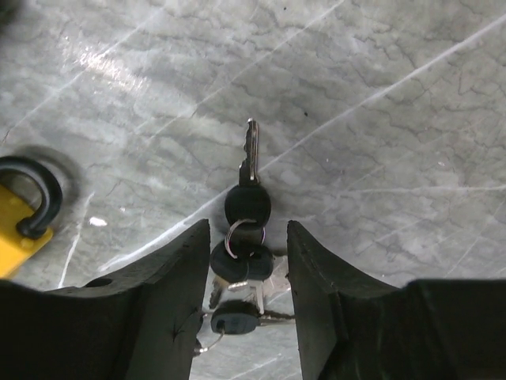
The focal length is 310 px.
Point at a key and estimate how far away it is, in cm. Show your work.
Location: (248, 199)
Opposite edges: (247, 129), (247, 229)
Size in pixels = 229 - 129 = 100 px
Real size: about 5.0 cm
Distance = focal length * real size / size in pixels = 310 * 5.0 / 100 = 15.5 cm
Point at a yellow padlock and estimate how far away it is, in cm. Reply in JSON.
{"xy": [25, 233], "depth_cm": 13.3}
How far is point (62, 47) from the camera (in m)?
0.12
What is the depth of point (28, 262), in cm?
16.4
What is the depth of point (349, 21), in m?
0.12
